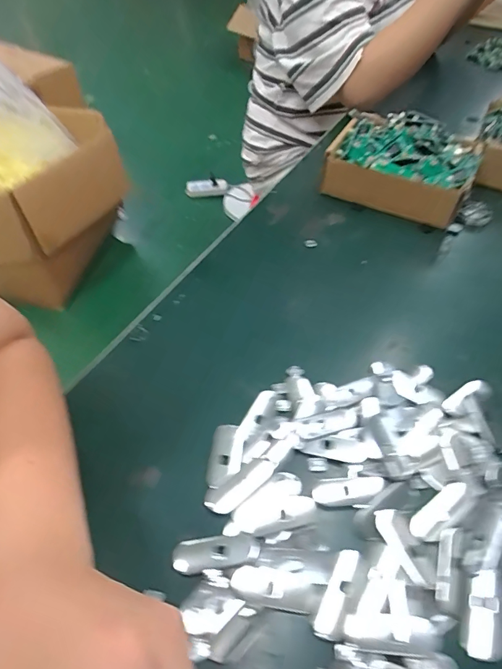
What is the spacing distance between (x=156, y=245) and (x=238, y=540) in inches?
54.56

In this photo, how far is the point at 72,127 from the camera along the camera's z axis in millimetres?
1256

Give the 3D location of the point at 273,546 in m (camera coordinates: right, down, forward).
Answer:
(0.015, 0.138, 0.278)

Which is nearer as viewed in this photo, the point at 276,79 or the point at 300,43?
the point at 300,43

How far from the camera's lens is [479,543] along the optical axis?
0.279 m

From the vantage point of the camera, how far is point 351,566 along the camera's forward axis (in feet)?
0.892

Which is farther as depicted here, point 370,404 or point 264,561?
point 370,404

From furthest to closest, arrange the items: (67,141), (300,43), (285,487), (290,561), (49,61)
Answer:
(49,61), (67,141), (300,43), (285,487), (290,561)

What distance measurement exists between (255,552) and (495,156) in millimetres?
538

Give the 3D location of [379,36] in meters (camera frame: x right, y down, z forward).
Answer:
(0.209, -0.485, 0.697)

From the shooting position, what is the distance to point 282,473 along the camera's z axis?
309mm

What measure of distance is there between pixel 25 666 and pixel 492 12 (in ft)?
4.877

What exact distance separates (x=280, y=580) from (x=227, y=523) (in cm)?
4.8

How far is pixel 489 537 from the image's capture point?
28.1 cm

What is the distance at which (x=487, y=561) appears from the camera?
27.3 cm

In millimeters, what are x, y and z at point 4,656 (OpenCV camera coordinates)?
(-82, 106, 141)

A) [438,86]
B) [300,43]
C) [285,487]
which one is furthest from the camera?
[438,86]

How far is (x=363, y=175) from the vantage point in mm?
502

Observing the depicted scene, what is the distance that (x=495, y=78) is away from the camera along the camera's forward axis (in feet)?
2.735

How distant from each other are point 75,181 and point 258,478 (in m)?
1.162

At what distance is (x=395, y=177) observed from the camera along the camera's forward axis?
0.489 meters

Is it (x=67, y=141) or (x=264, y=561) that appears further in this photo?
(x=67, y=141)

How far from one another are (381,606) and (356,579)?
19mm
